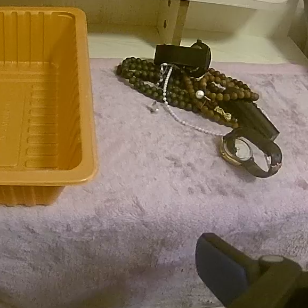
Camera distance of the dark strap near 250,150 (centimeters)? The dark strap near 250,150 appears at a camera distance of 41.8 centimeters.
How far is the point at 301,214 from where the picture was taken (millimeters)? The point at 301,214 sits 380 millimeters from the camera.
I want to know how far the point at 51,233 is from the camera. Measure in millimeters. In camera coordinates, the point at 51,233 has a depth of 328 millimeters.
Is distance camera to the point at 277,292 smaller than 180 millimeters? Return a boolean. true
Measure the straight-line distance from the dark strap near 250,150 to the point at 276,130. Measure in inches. The distance separating the dark strap near 250,150 and the point at 276,130 is roughly 1.6 inches.
